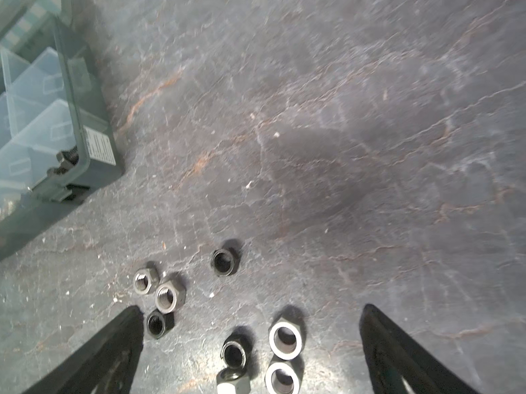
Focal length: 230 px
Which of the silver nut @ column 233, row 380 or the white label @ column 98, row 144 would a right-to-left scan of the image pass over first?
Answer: The silver nut
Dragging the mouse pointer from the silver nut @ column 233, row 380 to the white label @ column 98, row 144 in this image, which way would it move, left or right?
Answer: Left
